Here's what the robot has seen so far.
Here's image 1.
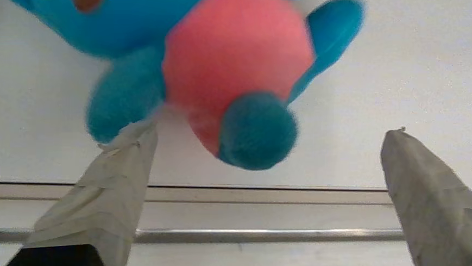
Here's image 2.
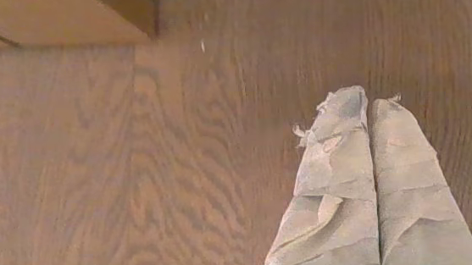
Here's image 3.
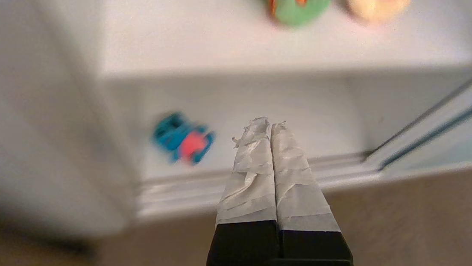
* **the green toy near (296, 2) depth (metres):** 0.456
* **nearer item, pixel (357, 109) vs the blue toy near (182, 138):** blue toy near (182, 138)
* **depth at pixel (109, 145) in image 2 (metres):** 0.636
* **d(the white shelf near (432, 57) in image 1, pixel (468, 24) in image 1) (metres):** 0.043
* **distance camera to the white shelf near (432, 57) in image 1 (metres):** 0.249
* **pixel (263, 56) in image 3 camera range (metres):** 0.443
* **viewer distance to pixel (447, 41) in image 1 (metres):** 0.254
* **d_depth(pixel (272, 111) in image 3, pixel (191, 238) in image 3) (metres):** 0.154
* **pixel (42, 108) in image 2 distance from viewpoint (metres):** 0.653
